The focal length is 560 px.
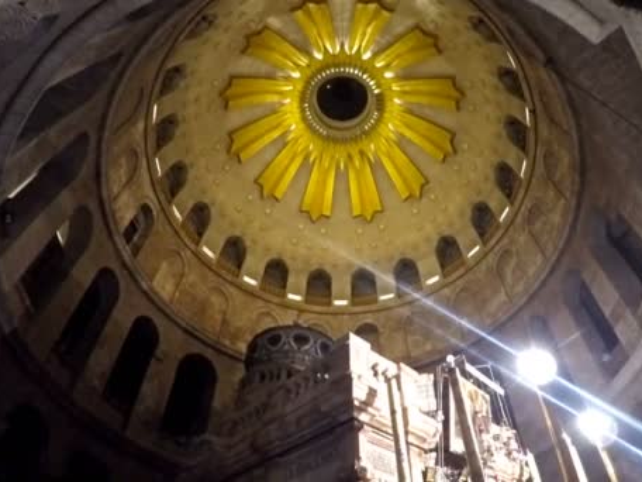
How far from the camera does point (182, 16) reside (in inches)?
503

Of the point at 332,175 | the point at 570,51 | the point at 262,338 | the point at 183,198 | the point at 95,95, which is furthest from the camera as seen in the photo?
the point at 332,175

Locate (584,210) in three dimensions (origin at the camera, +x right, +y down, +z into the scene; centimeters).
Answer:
(654, -75, 1341)

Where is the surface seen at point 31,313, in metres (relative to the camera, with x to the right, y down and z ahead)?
(-5.89, 1.48, 11.74)

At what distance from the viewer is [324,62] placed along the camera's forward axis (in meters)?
19.2

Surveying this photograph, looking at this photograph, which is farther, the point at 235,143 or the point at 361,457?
the point at 235,143

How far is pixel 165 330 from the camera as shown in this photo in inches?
624

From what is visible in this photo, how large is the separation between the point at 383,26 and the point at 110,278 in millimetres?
11336

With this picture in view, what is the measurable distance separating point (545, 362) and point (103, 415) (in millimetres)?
10531

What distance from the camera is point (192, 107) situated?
691 inches

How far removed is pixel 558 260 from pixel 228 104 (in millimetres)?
11502

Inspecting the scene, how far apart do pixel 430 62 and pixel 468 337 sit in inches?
356

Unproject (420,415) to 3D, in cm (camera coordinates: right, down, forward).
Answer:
(134, 234, 741)

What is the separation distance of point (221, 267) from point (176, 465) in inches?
260

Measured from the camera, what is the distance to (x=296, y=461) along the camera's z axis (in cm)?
787

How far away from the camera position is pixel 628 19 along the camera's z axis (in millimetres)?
5845

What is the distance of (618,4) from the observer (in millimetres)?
5810

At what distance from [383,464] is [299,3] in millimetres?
14472

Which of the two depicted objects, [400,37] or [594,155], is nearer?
[594,155]

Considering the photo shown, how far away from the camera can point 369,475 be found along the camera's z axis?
684cm

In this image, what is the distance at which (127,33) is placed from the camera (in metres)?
11.0

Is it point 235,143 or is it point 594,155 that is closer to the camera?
point 594,155

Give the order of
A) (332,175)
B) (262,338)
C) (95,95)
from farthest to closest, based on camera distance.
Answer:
(332,175), (262,338), (95,95)
